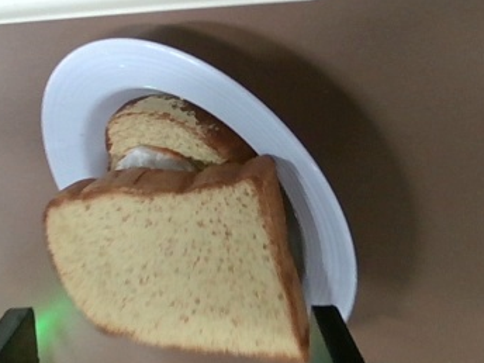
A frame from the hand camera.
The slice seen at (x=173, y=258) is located 12 cm from the end effector's fingertips.
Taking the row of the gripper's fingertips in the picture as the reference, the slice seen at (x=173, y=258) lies above it.
